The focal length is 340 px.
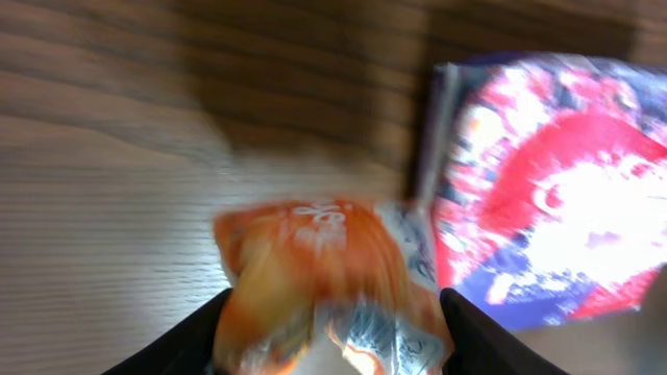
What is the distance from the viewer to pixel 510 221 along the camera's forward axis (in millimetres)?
122

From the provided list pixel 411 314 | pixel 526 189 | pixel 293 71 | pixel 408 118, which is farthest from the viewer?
pixel 408 118

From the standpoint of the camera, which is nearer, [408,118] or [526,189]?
[526,189]

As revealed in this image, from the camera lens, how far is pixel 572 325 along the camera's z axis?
10.15 inches

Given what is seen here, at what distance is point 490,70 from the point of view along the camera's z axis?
11.1 cm

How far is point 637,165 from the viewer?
0.129 meters

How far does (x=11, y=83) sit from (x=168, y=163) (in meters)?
0.055

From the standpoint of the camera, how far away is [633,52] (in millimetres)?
187

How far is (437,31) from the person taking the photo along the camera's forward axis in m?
0.152

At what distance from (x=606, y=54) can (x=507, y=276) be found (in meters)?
0.143

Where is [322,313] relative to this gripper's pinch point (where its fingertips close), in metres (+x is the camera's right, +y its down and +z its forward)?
(-0.002, -0.003, -0.012)

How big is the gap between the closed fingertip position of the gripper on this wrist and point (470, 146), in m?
0.072

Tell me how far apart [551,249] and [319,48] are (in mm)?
122

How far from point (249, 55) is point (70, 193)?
0.292 feet

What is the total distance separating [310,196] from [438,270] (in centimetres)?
6.6

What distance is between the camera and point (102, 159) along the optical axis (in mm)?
131

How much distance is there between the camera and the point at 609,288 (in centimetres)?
15.3

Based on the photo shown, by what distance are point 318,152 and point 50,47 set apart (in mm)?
103

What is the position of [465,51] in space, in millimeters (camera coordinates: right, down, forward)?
(61, -65, 159)

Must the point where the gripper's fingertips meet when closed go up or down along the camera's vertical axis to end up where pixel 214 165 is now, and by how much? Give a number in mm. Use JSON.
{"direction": "up", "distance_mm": 44}

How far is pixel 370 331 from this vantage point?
82 mm

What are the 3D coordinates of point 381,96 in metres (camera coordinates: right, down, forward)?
(0.021, -0.042, 0.155)

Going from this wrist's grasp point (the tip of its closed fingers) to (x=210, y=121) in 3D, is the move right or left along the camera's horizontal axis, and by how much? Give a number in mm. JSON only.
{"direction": "left", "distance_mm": 51}

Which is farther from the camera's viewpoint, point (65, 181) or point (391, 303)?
point (65, 181)

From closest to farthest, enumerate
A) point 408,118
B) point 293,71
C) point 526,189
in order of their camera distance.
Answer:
point 526,189 < point 293,71 < point 408,118

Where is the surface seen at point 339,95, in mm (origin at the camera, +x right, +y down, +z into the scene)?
(1, -41, 149)
